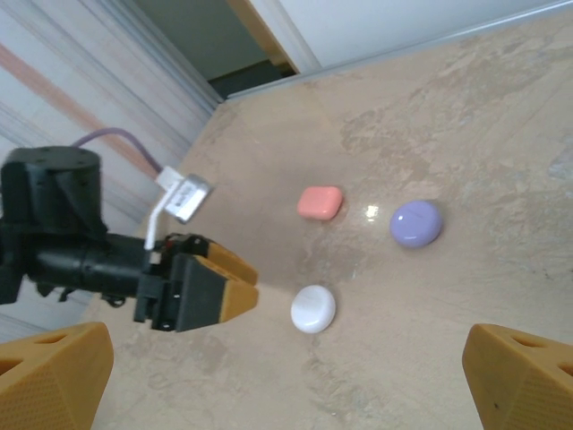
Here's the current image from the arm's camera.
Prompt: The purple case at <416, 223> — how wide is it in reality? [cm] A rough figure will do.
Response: 5 cm

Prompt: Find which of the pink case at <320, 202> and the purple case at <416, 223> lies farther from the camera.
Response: the pink case

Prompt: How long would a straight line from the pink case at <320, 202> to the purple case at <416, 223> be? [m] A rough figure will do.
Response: 0.13 m

